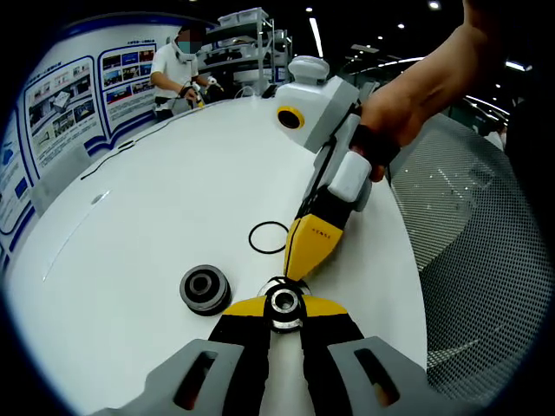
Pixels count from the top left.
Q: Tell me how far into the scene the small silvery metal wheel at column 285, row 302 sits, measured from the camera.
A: 12.6 centimetres
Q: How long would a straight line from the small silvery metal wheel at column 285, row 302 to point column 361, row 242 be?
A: 10.6 centimetres
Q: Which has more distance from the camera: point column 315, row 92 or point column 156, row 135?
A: point column 156, row 135
